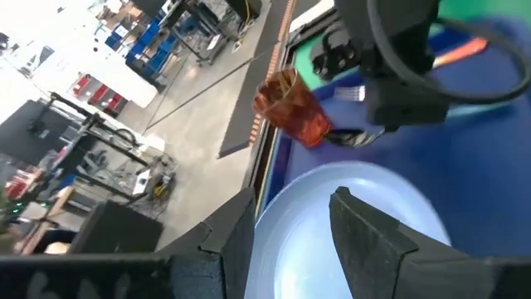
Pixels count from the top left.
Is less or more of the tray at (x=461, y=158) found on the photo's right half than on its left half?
More.
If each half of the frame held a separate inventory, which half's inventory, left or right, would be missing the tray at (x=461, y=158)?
Left.
